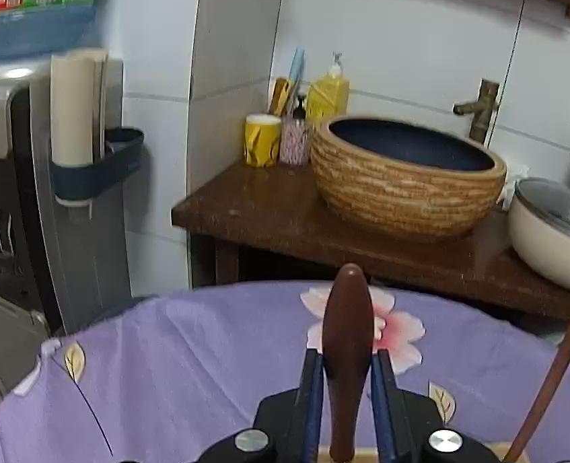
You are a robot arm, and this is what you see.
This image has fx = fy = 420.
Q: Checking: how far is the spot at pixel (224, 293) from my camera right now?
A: 20 in
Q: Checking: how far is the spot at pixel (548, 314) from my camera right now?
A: 23 in
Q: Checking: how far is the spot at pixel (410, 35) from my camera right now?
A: 35 in
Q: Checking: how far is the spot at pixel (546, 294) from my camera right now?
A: 23 in
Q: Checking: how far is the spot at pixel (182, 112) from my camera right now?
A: 28 in
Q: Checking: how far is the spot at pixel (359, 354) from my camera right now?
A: 4 in
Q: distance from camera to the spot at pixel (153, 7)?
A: 25 in
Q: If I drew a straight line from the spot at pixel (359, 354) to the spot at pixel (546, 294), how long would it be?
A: 25 in
